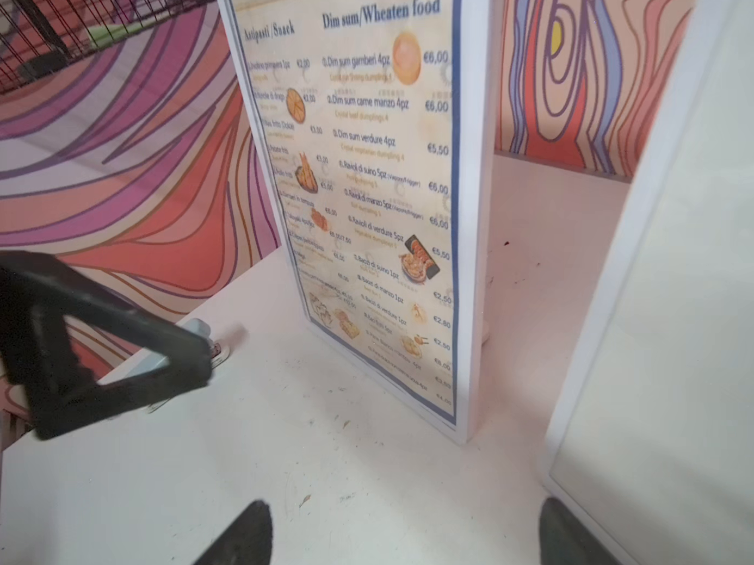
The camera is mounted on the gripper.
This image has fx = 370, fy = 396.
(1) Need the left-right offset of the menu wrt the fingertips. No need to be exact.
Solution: 34 mm left
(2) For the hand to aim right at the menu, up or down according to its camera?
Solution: up
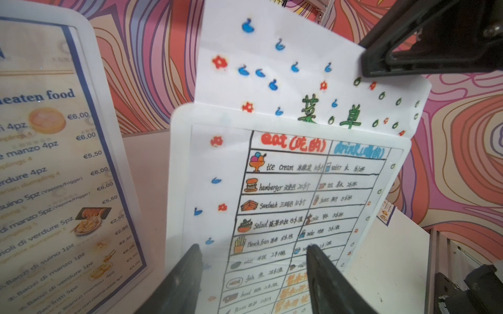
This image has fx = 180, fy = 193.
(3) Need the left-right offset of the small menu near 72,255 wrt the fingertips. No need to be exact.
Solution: 176 mm left
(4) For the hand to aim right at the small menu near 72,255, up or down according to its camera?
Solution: down
